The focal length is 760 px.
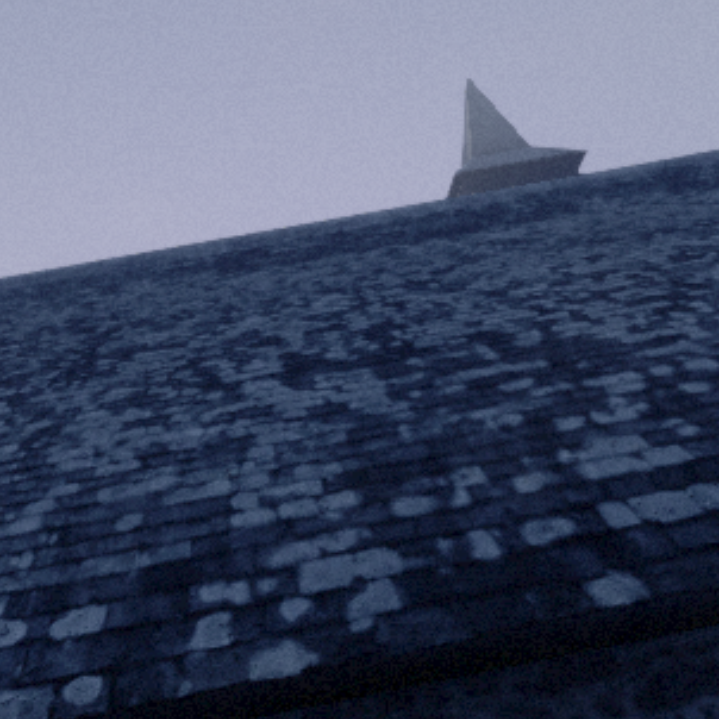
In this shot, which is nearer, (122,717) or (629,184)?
(122,717)

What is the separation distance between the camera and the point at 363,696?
4.42 m

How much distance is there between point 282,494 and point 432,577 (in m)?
1.49

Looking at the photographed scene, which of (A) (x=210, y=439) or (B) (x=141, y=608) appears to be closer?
(B) (x=141, y=608)

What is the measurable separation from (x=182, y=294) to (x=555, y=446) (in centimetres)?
640

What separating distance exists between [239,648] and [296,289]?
638 cm

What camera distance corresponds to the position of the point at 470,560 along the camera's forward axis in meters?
4.96

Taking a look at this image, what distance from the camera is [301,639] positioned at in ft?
14.7

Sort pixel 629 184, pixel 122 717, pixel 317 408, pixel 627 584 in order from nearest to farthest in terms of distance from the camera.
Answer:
pixel 122 717, pixel 627 584, pixel 317 408, pixel 629 184

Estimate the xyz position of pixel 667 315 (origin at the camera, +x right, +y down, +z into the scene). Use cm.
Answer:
(314, -43, 804)

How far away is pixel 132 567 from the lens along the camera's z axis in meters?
5.26

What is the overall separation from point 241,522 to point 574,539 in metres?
2.35

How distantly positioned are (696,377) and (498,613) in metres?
3.33

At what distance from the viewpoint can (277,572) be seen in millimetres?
5055

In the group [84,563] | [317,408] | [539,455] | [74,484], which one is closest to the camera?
[84,563]

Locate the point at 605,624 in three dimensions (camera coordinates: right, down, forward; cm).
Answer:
(139, 152, 438)

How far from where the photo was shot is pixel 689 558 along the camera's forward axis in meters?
4.75

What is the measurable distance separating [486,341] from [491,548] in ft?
10.7

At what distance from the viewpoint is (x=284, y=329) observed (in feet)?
29.3

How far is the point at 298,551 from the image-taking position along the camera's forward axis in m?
5.22

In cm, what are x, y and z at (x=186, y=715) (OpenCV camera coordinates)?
(-97, 200, 415)

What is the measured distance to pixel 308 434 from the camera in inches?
258

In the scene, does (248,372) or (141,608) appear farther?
(248,372)
